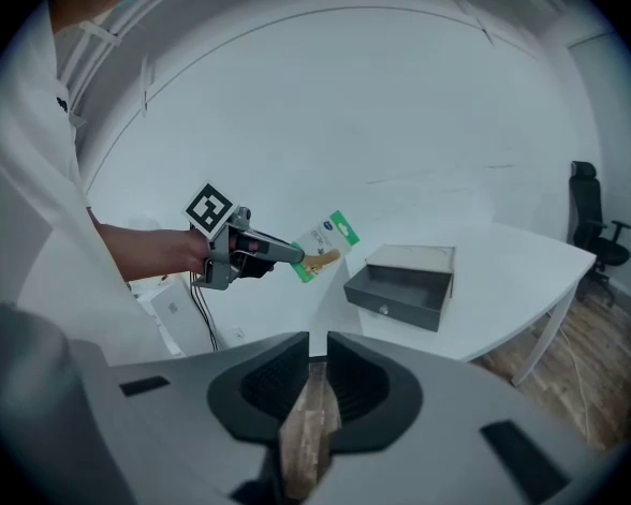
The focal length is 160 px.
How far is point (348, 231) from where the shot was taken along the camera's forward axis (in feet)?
0.94

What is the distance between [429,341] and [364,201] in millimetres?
557

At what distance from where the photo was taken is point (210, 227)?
189 millimetres

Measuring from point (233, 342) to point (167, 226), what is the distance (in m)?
0.84

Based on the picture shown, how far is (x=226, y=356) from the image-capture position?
0.211ft

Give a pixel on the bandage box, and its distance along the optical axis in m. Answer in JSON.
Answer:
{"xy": [323, 243], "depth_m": 0.275}

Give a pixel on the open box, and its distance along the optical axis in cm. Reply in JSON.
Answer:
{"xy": [397, 291], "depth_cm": 36.4}

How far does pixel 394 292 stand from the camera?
0.36 m

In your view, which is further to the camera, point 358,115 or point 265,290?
point 265,290

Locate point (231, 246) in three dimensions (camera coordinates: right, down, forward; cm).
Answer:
(-12.2, -0.9, 22.0)

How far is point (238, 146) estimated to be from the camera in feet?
2.00

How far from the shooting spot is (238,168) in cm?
63.8

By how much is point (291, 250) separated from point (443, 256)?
342mm

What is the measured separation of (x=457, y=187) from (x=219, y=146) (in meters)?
1.11

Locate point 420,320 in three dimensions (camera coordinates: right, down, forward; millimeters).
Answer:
(178, 115, 236)

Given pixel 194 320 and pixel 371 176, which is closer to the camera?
pixel 371 176

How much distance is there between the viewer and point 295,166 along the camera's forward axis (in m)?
0.62

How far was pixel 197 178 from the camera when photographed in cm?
66.2

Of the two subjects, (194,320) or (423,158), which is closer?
(423,158)
